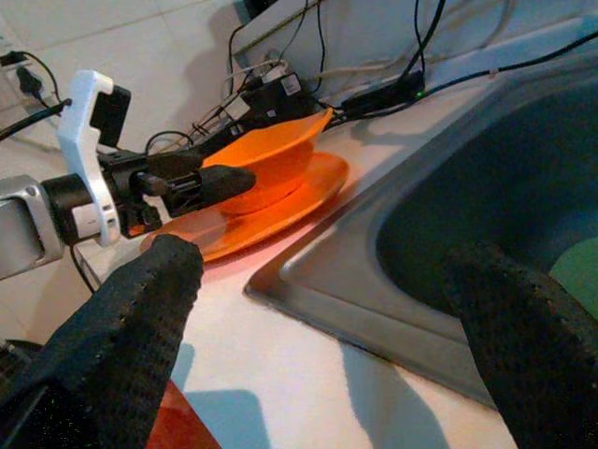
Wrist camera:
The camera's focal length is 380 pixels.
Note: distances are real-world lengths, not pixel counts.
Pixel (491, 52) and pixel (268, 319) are 485 mm apart.
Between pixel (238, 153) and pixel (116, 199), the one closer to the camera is pixel (116, 199).
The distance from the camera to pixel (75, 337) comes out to 60 mm.
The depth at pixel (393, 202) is 299 mm.
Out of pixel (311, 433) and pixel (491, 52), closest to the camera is pixel (311, 433).
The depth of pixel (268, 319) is 221 mm.
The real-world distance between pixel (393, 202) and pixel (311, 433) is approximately 198 mm.
